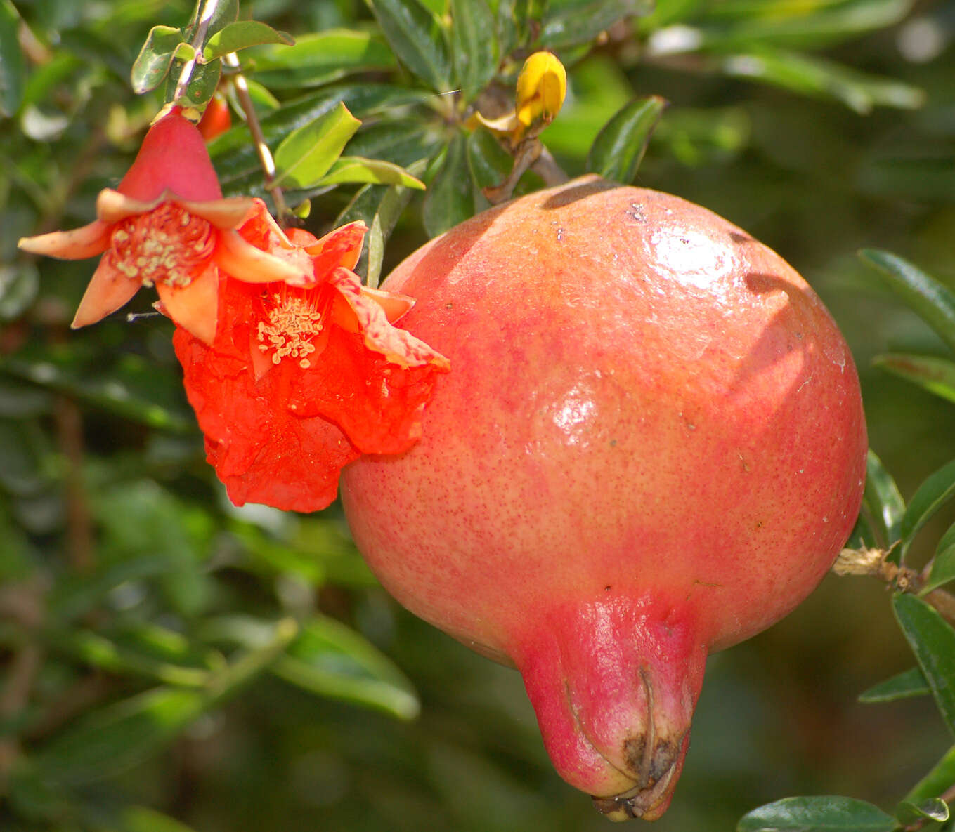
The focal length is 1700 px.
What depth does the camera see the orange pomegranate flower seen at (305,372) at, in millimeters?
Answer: 221
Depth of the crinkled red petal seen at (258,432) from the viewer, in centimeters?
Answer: 22.0
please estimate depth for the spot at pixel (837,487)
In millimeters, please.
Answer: 215
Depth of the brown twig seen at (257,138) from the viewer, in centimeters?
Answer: 23.2
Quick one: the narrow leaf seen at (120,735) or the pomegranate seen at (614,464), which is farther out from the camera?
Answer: narrow leaf
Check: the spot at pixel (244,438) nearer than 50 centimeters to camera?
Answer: yes
